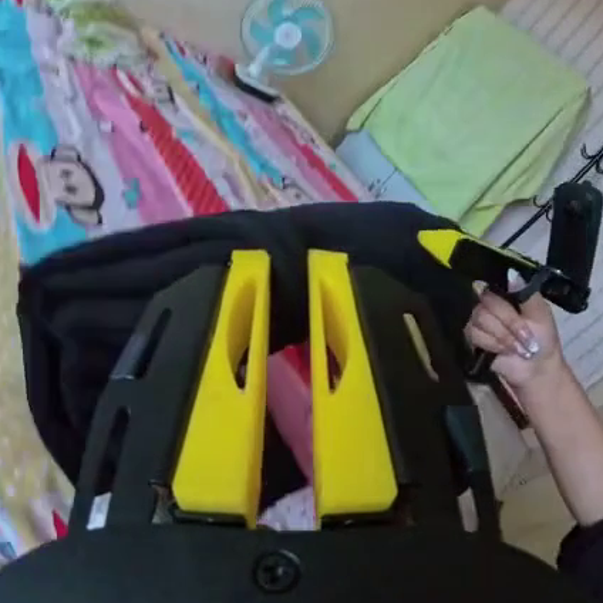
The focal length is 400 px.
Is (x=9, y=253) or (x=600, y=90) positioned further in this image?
(x=600, y=90)

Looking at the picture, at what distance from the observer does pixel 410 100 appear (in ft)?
7.12

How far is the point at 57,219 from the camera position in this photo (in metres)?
0.51

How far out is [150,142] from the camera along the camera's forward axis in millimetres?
784

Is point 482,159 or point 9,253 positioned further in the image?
point 482,159

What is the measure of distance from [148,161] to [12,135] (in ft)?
0.91

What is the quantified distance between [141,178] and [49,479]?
0.56m

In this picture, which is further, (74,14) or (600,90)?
(600,90)

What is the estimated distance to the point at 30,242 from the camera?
452 mm

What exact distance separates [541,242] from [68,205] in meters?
2.38

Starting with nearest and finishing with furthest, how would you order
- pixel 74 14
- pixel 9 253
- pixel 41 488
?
pixel 41 488 → pixel 9 253 → pixel 74 14

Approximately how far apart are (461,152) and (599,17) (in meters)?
1.45

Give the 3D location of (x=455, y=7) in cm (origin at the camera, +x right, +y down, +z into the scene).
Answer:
(95.7, -175.5, 190.9)

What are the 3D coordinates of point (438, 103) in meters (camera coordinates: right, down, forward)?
(0.819, -1.151, 2.092)

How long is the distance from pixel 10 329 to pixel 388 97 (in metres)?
2.42

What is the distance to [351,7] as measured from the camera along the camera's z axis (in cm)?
163.4

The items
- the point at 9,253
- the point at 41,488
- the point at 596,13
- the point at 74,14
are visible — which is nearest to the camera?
the point at 41,488

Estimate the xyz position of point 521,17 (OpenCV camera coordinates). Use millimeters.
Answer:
(1503, -1859, 2014)

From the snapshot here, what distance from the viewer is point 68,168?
1.919ft

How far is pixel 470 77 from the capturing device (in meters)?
1.99

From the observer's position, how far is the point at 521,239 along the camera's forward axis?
7.247ft

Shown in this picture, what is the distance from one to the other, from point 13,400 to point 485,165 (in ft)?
7.54

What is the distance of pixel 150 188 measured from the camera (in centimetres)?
69.1
